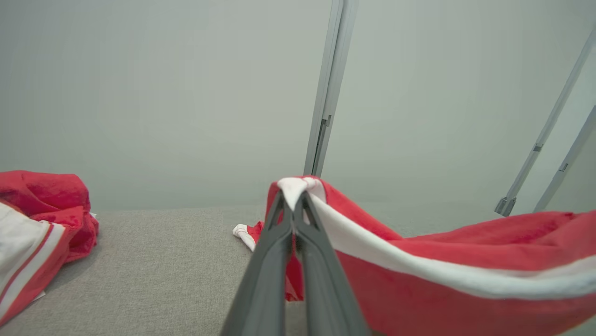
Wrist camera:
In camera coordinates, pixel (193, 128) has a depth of 58.4 centimeters.
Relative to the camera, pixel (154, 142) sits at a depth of 57.0 centimeters.
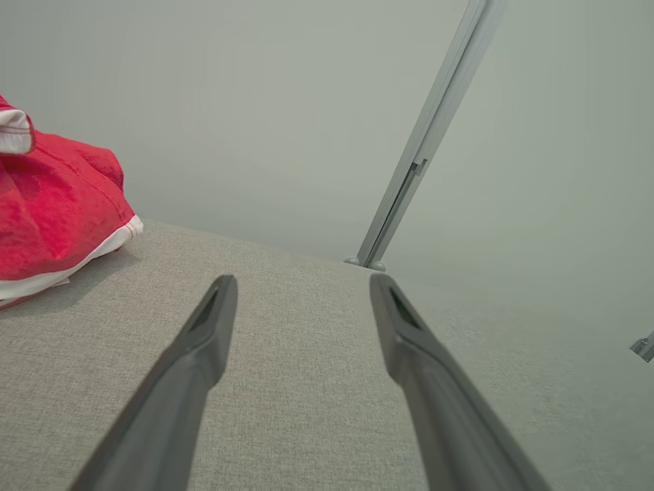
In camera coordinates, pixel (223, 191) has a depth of 68.9 centimeters.
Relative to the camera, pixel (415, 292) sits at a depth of 47.3 centimeters.
